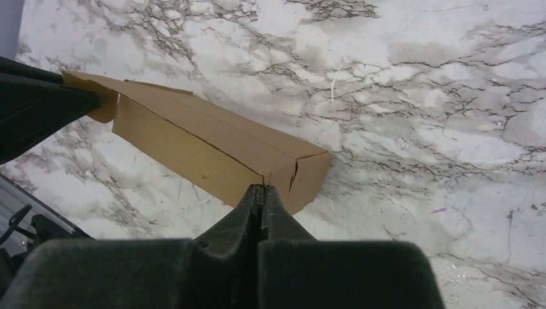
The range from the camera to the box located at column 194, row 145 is 20.4 centimetres.
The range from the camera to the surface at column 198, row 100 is 30.4 centimetres.
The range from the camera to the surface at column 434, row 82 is 23.6 centimetres.
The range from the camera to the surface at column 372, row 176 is 25.9 centimetres.
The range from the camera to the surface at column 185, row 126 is 20.9 centimetres.
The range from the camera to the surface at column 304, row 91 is 28.0 centimetres.
